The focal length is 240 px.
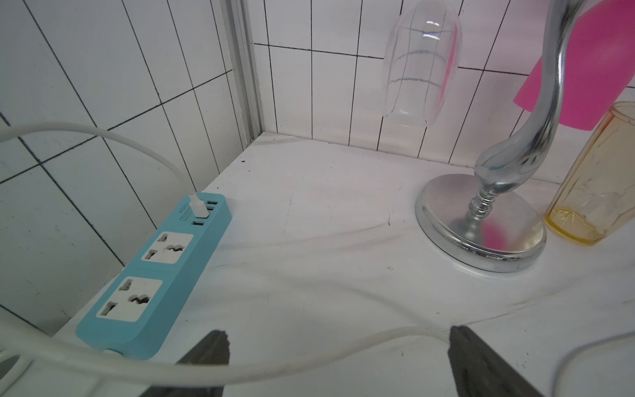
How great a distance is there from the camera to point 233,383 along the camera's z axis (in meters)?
0.174

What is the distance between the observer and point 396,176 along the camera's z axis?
1.243ft

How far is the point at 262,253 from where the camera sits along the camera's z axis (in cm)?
26.5

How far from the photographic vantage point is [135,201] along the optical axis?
0.307m

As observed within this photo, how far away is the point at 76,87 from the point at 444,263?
401 mm

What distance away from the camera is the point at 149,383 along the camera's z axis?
0.589 feet

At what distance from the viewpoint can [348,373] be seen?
0.606 feet

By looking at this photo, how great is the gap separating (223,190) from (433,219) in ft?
0.917

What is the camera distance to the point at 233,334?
204 mm

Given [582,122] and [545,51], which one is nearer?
[545,51]

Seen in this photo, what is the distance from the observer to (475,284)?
241 mm

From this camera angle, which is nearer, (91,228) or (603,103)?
(603,103)

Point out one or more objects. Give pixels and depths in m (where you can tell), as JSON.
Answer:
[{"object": "blue power strip", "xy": [152, 268], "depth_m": 0.219}, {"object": "white cable", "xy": [272, 369]}]

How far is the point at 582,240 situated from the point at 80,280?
0.567m

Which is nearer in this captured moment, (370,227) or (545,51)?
(545,51)

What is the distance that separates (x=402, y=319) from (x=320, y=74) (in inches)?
14.78

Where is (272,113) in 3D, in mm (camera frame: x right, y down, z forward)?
(-88, -160, 489)

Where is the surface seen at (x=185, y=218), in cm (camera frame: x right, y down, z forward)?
(-14.2, 2.0, 26.6)
